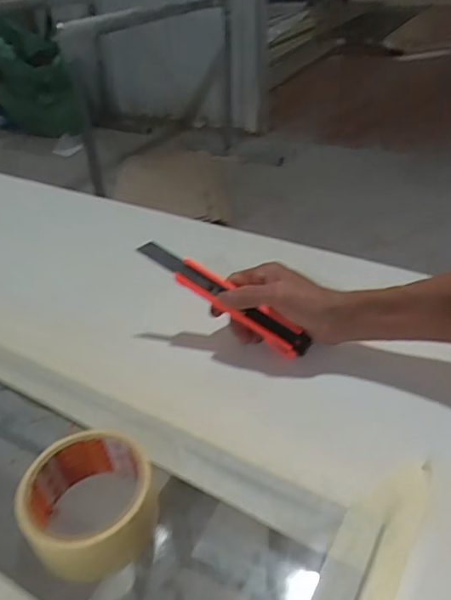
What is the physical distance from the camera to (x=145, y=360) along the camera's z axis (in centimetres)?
49.4

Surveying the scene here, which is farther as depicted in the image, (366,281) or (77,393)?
(366,281)

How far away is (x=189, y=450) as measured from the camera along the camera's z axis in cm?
39.0

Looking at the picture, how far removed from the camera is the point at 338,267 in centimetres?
64.1

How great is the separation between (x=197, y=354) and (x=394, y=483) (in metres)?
0.217

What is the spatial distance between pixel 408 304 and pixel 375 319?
0.031 m

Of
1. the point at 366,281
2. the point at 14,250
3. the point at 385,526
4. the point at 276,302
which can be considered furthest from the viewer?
the point at 14,250

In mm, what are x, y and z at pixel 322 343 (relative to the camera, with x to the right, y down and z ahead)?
(95, 43, 476)

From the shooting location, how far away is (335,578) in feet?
1.013

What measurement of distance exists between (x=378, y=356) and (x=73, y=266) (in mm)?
578

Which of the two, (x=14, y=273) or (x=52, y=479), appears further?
(x=14, y=273)

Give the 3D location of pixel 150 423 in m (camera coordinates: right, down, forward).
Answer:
(-0.064, 0.105, 0.412)

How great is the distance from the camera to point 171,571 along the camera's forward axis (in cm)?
34.1

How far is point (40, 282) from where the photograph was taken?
90.9 centimetres

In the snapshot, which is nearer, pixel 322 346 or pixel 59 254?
pixel 322 346

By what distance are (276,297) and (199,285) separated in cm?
8.0

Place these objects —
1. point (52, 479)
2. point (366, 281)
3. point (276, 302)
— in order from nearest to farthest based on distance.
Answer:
point (52, 479) < point (276, 302) < point (366, 281)

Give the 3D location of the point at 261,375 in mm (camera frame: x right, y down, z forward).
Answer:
(35, 72, 467)

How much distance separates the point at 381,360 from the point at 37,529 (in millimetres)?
330

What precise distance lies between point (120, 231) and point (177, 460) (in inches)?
19.02

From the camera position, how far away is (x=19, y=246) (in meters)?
0.898

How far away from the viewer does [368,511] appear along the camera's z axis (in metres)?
0.341

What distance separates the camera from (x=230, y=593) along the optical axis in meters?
0.323
